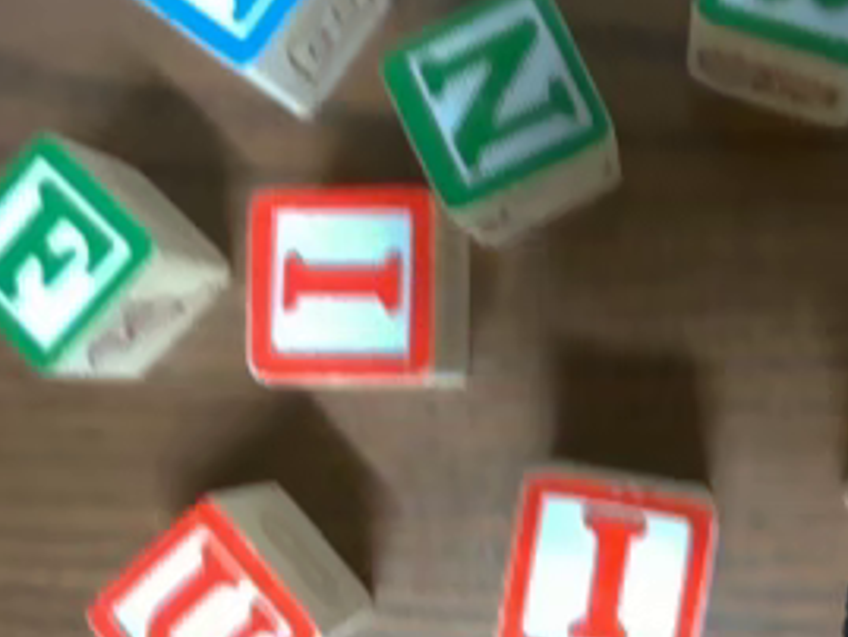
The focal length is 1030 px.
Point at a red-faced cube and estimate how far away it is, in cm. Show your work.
Location: (609, 553)
Edges: (512, 564), (705, 596)
Apparent size = √((705 − 512)² + (596 − 564)²) = 196 px
Real size ≈ 2.9 cm
Depth = focal length × real size ÷ apparent size = 1030 × 2.9 ÷ 196 = 15.2 cm
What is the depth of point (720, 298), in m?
0.18
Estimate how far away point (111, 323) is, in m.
0.17
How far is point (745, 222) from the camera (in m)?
0.18
